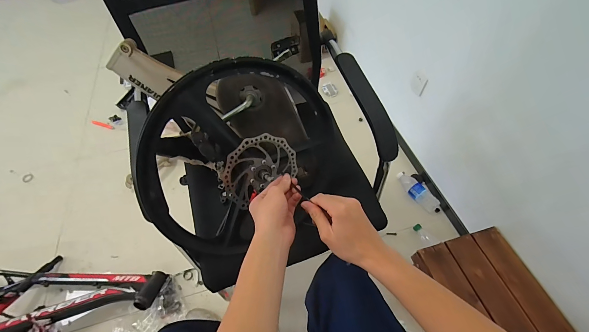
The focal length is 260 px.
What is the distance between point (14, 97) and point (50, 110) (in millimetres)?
203

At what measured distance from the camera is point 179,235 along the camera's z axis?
51.6cm

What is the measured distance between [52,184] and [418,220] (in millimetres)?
1815

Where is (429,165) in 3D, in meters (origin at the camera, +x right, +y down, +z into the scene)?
(0.599, -0.002, 1.162)

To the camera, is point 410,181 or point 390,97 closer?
point 410,181

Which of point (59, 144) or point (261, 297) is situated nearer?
point (261, 297)

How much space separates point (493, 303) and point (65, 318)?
135.2cm

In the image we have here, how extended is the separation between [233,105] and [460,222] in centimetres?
101.7

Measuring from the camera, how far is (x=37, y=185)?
4.377 ft

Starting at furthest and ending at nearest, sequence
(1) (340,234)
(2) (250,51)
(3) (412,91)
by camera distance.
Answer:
(2) (250,51), (3) (412,91), (1) (340,234)

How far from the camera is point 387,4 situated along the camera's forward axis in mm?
1143

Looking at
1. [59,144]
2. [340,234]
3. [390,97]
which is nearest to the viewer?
[340,234]

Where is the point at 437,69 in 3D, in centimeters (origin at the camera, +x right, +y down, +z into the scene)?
(53.1, -36.0, 97.6)

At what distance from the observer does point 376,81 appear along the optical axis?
1391mm

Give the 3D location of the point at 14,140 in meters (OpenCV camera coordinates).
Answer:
(-1.525, -0.138, 1.430)

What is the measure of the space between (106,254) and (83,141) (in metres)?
0.77

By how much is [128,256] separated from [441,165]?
1.35 meters

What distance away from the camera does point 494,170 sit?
0.85m

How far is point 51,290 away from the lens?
102.6 centimetres

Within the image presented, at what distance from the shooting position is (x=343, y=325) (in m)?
0.44

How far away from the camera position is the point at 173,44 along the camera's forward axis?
197.0 centimetres

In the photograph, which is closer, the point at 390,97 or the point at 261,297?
the point at 261,297

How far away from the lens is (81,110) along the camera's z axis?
164.3 cm
